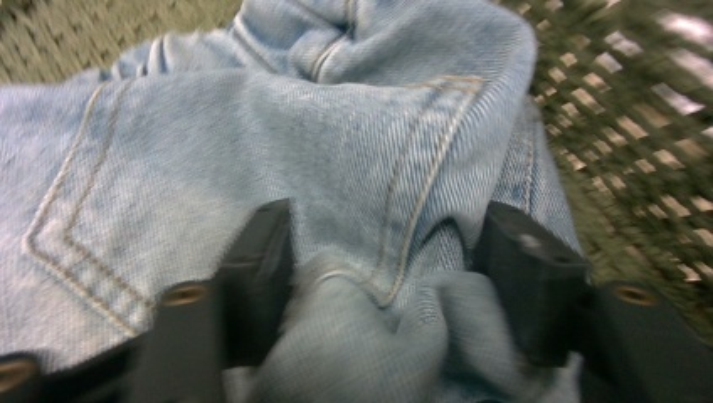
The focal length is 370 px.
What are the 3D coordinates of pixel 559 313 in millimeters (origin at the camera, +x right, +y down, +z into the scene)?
(41, 23, 73)

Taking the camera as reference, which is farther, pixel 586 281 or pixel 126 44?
pixel 126 44

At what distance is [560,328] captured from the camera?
74 millimetres

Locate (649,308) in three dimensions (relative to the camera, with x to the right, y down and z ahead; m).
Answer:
(0.051, 0.019, 0.063)

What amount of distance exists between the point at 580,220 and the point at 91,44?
263 mm

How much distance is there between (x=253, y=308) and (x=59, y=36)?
0.739 ft

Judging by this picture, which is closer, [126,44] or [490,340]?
[490,340]

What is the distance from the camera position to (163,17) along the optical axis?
19.8cm

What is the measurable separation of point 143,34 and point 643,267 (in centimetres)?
26.7

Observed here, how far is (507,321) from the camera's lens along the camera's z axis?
8.5 cm

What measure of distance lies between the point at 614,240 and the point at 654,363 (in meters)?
0.12

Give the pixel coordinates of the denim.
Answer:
(370, 303)

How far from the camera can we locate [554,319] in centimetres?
7.4

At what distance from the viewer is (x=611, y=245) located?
15.2 centimetres

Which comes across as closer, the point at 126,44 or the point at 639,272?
the point at 639,272

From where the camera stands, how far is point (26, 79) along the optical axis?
195 mm

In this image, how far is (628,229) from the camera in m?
0.15

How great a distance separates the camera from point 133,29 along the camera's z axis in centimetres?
19.9
